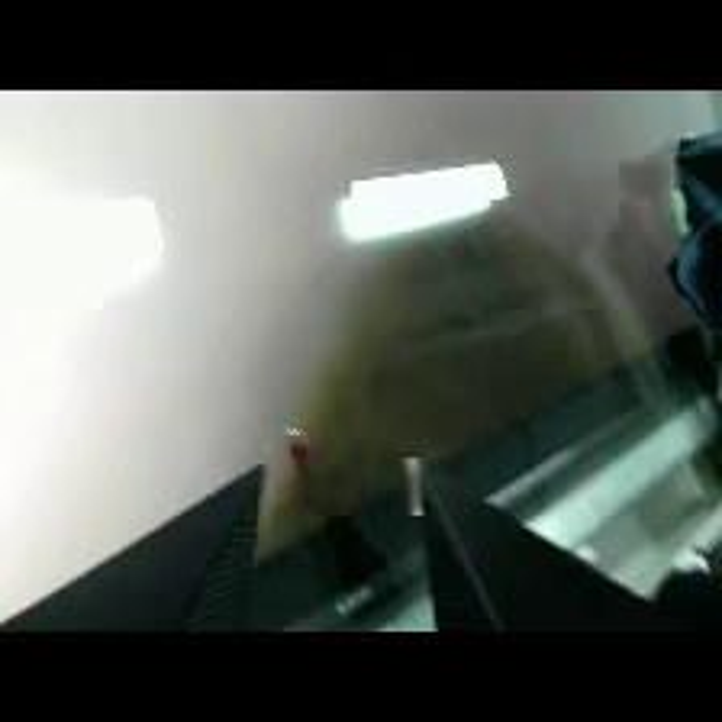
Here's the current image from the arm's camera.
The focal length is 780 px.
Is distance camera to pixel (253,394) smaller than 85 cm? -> yes
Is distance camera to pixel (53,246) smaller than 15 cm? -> no
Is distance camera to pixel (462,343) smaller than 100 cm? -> yes
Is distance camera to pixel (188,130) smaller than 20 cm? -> no
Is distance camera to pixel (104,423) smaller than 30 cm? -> no
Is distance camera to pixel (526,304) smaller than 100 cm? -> yes
